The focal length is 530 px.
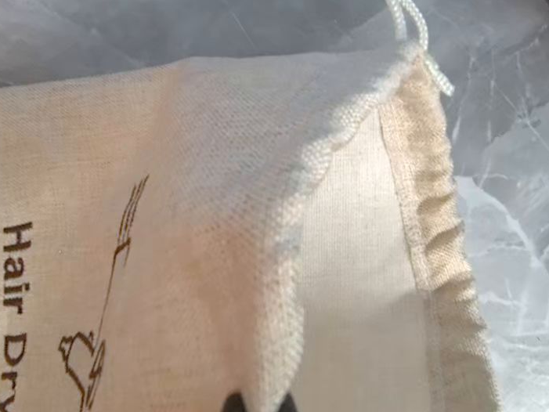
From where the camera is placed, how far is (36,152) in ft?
0.762

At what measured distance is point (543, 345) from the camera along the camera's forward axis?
0.246 m

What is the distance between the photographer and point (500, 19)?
0.822ft

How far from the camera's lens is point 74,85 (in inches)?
9.26

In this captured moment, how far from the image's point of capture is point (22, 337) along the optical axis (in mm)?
224

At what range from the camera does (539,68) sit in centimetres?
25.0

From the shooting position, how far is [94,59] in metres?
0.243

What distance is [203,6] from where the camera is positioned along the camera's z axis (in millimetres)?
246

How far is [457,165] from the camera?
0.247 meters
